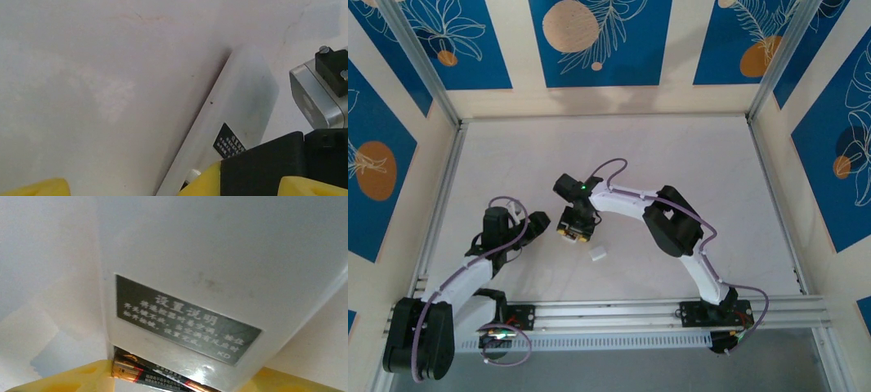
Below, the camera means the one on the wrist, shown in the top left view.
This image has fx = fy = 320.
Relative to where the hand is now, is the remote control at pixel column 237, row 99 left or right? Right!
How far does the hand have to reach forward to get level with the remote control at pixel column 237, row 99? 0.103 meters ahead.
